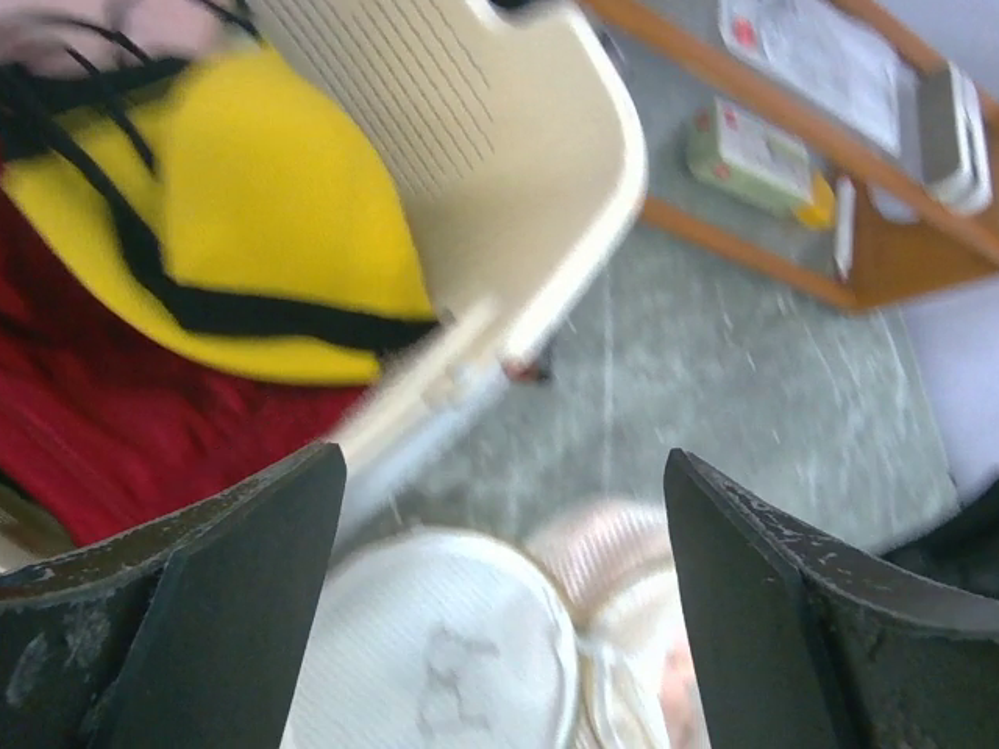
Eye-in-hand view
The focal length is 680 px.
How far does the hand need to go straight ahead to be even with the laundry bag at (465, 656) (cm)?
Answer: approximately 3.3 centimetres
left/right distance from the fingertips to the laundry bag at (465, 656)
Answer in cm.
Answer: left by 2.9 centimetres
